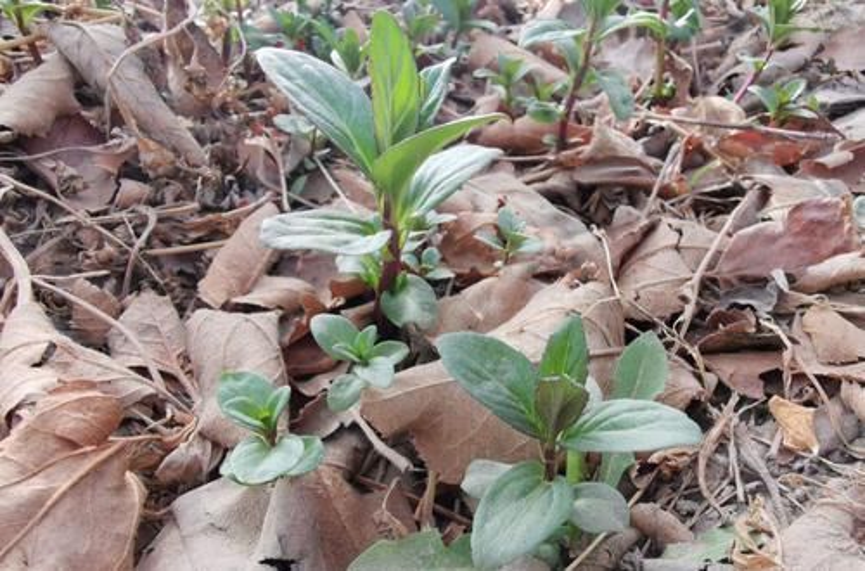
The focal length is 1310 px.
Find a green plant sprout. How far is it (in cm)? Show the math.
Position in the image: (383, 161)
Opposite edges: (376, 12), (397, 324)
Size in the image = sqrt((397 - 376)**2 + (324 - 12)**2) = 313 px
Real size ~ 11.1 cm
Distance = focal length * real size / size in the image = 1310 * 11.1 / 313 = 46.5 cm
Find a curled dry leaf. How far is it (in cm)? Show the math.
Position in the image: (469, 421)
Opposite edges: (386, 435), (611, 300)
Size in the image = sqrt((611 - 386)**2 + (435 - 300)**2) = 262 px
Real size ~ 9.2 cm
Distance = focal length * real size / size in the image = 1310 * 9.2 / 262 = 46.0 cm
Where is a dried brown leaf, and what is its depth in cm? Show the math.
Position in the image: (123, 83)
Opposite edges: (64, 23), (203, 163)
Size in the image = sqrt((203 - 64)**2 + (163 - 23)**2) = 197 px
Real size ~ 9.3 cm
Distance = focal length * real size / size in the image = 1310 * 9.3 / 197 = 61.8 cm
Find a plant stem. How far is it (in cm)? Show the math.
Position in the image: (576, 85)
Opposite edges: (557, 149), (595, 19)
Size in the image = sqrt((595 - 557)**2 + (149 - 19)**2) = 135 px
Real size ~ 6.2 cm
Distance = focal length * real size / size in the image = 1310 * 6.2 / 135 = 60.2 cm
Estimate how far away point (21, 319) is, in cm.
49.9
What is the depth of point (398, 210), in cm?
47.6
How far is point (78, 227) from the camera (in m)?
0.57
